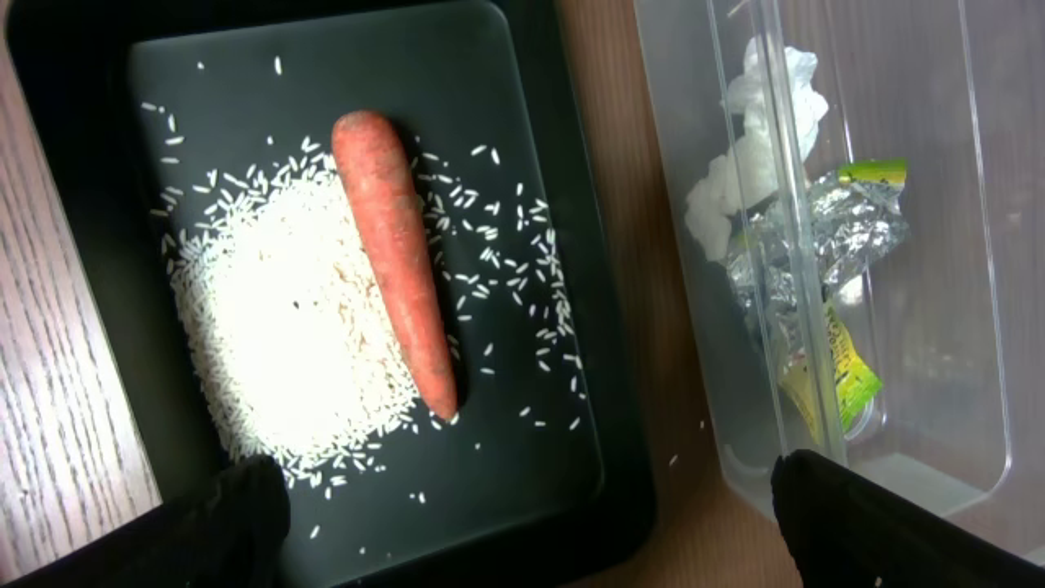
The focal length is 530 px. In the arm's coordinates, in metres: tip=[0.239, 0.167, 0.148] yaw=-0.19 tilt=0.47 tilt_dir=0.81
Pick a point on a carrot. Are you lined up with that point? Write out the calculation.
Carrot: pixel (368, 147)
Spot straight below the gripper: (439, 352)
Error right in the picture ≈ -0.030 m
Error up in the picture ≈ 0.086 m
Picture right, in the arm's axes = (cos(yaw), sin(yaw)) = (cos(-0.19), sin(-0.19)) = (0.982, -0.189)
Picture up, in the arm's axes = (-sin(yaw), cos(yaw)) = (0.189, 0.982)
Move = error right × picture right + error up × picture up = -0.030 × (0.982, -0.189) + 0.086 × (0.189, 0.982) = (-0.013, 0.090) m
New position = tip + move = (0.239, 0.167) + (-0.013, 0.090) = (0.226, 0.257) m
Length of the move = √((-0.013)² + 0.090²) = 0.091 m
Lined up (within 0.02 m)? 0.091 ≥ 0.02, so no
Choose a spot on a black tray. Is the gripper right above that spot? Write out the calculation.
Black tray: pixel (534, 515)
Spot straight below the gripper: (439, 352)
Error right in the picture ≈ 0.048 m
Error up in the picture ≈ -0.087 m
Picture right, in the arm's axes = (cos(yaw), sin(yaw)) = (cos(-0.19), sin(-0.19)) = (0.982, -0.189)
Picture up, in the arm's axes = (-sin(yaw), cos(yaw)) = (0.189, 0.982)
Move = error right × picture right + error up × picture up = 0.048 × (0.982, -0.189) + (-0.087) × (0.189, 0.982) = (0.031, -0.095) m
New position = tip + move = (0.239, 0.167) + (0.031, -0.095) = (0.270, 0.072) m
Length of the move = √(0.031² + (-0.095)²) = 0.100 m
Lined up (within 0.02 m)? 0.100 ≥ 0.02, so no
